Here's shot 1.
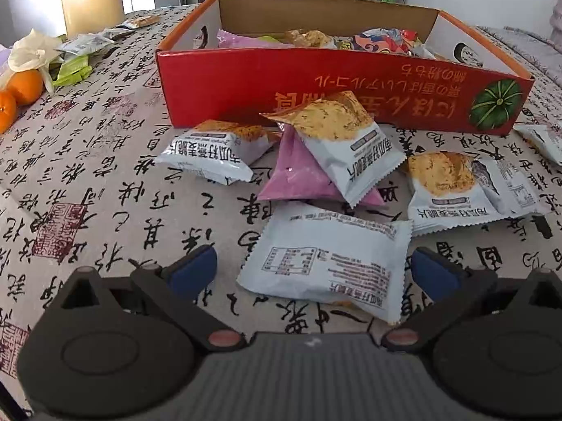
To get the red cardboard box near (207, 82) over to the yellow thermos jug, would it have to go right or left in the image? Left
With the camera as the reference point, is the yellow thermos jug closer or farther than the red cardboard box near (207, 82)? Farther
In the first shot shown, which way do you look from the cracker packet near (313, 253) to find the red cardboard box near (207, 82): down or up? Up
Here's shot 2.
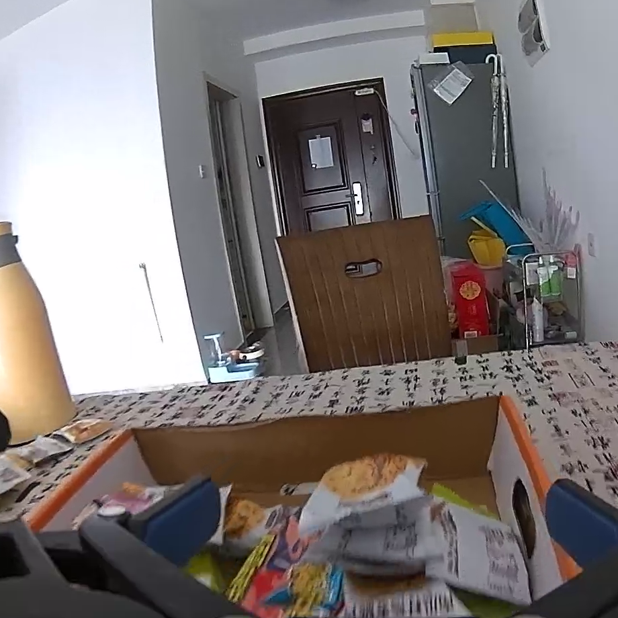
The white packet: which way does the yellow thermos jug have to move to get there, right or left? Right
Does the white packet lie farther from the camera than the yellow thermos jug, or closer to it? Closer
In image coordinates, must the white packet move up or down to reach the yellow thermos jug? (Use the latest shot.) Up
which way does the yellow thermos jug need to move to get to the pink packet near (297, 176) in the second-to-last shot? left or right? Right
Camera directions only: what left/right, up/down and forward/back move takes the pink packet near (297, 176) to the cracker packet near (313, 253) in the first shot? 0.4 inches right, 1.5 inches down and 1.2 inches back
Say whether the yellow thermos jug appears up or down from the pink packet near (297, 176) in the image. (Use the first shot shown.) Up
